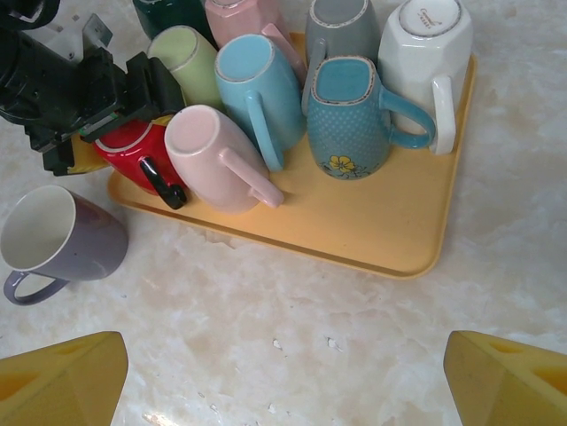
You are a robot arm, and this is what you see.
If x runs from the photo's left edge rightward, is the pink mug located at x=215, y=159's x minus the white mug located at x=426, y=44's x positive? No.
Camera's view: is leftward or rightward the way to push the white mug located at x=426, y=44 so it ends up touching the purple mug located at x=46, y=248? Leftward.
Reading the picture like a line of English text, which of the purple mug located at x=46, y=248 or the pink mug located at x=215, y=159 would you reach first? The purple mug.
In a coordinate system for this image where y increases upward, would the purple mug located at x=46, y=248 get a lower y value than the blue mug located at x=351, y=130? Yes.
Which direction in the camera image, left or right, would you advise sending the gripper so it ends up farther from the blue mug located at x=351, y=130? Left.
